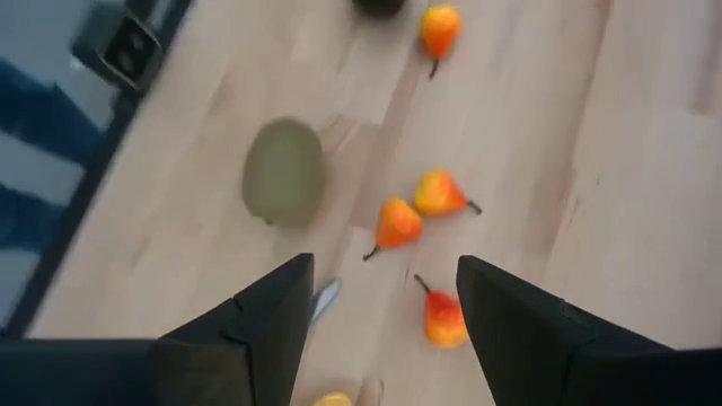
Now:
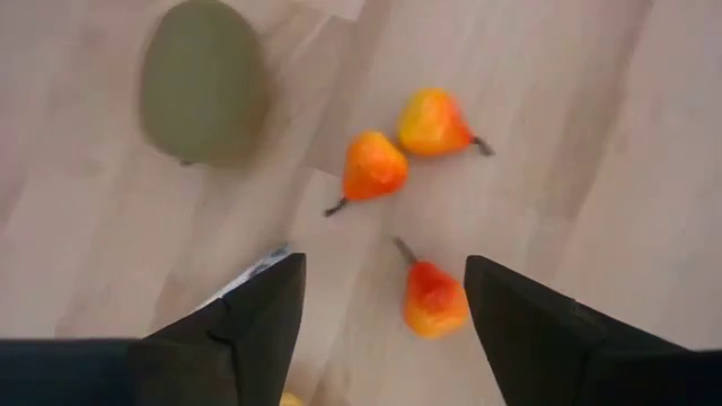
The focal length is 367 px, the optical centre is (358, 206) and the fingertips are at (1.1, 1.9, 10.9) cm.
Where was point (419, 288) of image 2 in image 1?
[434, 310]
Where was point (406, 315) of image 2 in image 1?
[427, 331]
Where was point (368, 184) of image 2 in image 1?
[394, 235]
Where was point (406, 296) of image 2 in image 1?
[425, 317]
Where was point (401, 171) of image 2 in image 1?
[417, 226]
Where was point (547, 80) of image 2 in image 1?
[518, 160]
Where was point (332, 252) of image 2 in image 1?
[368, 286]
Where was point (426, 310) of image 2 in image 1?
[441, 325]
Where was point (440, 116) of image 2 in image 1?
[443, 187]
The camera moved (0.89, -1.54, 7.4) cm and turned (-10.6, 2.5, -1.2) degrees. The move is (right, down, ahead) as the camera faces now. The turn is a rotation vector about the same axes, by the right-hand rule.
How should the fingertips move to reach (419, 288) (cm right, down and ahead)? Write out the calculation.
Same point in image 1: (434, 310)
Lens distortion: small
With the camera's turn undone = (434, 310) rotated by (10.6, -2.5, 1.2) degrees = (414, 240)
Parallax in y = 240 - 288 = -48 px
Pixels from centre = 240 - 206 = 34 px
Depth = (focal length * move down - pixels from centre * move ahead) / parallax = (367 * (-1.54) - 34 * 7.4) / (-48) = (-565.18 - 251.6) / (-48) = -816.78 / (-48) = 17.0 cm
Right of the camera = (x - centre x) * depth / focal length = (419 - 358) * 17.0 / 367 = 2.8 cm
Down from the camera = (y - centre y) * depth / focal length = (288 - 206) * 17.0 / 367 = 3.8 cm
From the fingertips = (right, down, depth) - fingertips = (2.8, 3.8, 17.0) - (1.1, 1.9, 10.9) = (1.7, 1.9, 6.1) cm
Between the fingers? no
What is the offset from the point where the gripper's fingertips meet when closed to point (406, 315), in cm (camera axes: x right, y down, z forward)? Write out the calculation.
Same point in image 1: (427, 331)
Lens distortion: small
With the camera's turn undone = (427, 331) rotated by (10.6, -2.5, 1.2) degrees = (406, 260)
Parallax in y = 260 - 315 = -55 px
Pixels from centre = 260 - 206 = 54 px
Depth = (focal length * move down - pixels from centre * move ahead) / parallax = (367 * (-1.54) - 54 * 7.4) / (-55) = (-565.18 - 399.6) / (-55) = -964.78 / (-55) = 17.5 cm
Right of the camera = (x - centre x) * depth / focal length = (406 - 358) * 17.5 / 367 = 2.3 cm
Down from the camera = (y - centre y) * depth / focal length = (315 - 206) * 17.5 / 367 = 5.2 cm
From the fingertips = (right, down, depth) - fingertips = (2.3, 5.2, 17.5) - (1.1, 1.9, 10.9) = (1.2, 3.3, 6.6) cm
Between the fingers? no
